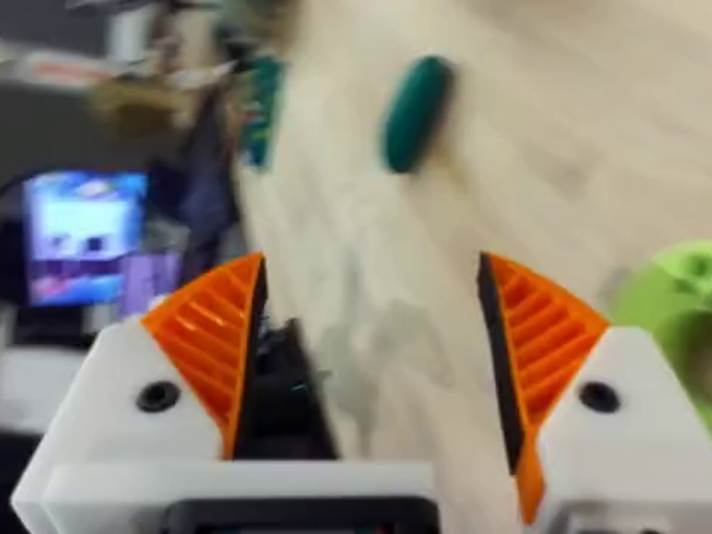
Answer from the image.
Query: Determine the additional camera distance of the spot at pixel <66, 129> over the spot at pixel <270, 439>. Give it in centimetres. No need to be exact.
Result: 225
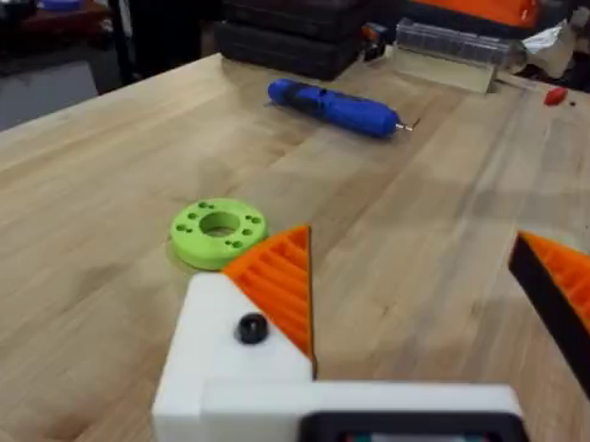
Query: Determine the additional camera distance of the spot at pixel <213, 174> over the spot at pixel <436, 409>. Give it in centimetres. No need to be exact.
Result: 43
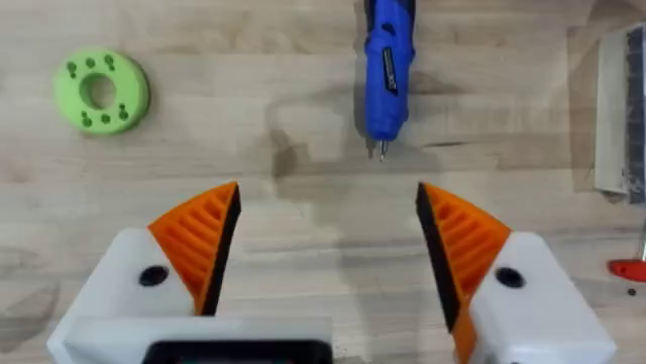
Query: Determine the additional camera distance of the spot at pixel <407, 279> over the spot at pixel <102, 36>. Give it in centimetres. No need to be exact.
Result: 7
